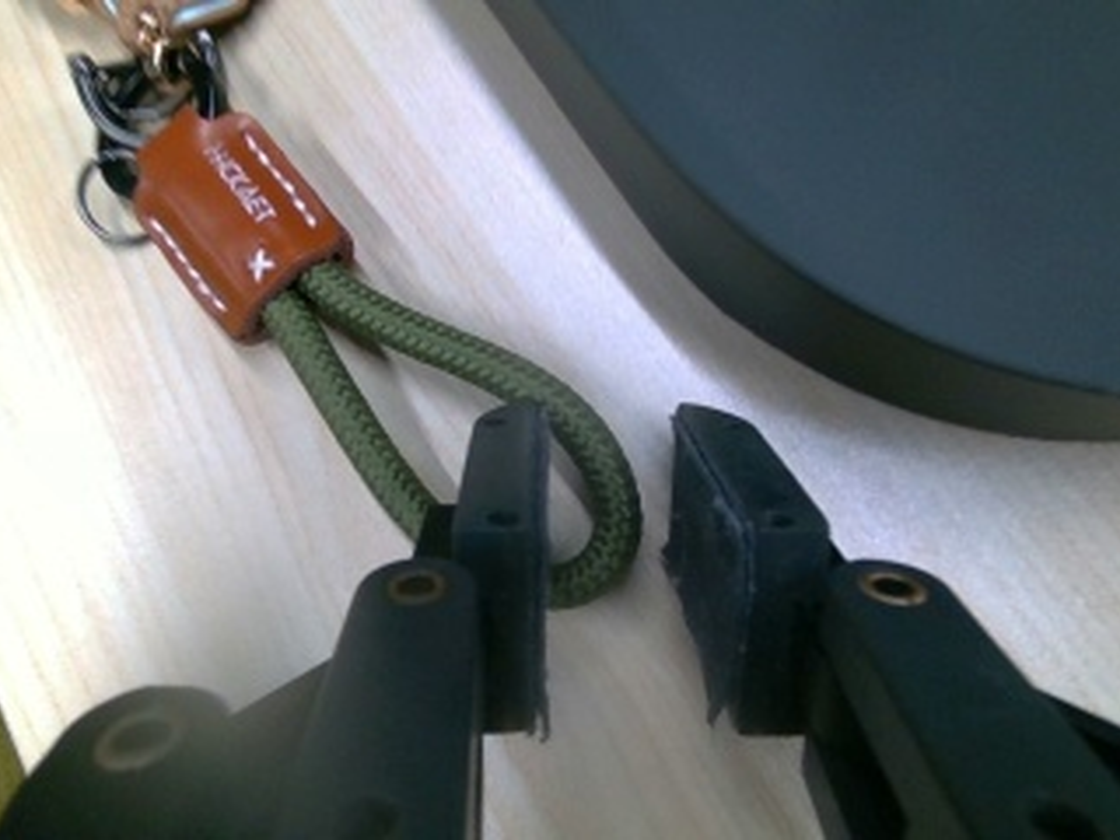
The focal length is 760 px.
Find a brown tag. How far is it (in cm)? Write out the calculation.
Position in the image: (239, 225)
Edges: (172, 264), (291, 167)
Size in pixels = sqrt((291 - 172)^2 + (264 - 167)^2) = 154 px
True size ≈ 2.6 cm
Depth = focal length * true size / size in pixels = 760 * 2.6 / 154 = 12.8 cm
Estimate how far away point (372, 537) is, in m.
0.118
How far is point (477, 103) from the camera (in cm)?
13.0
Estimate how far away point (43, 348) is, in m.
0.133
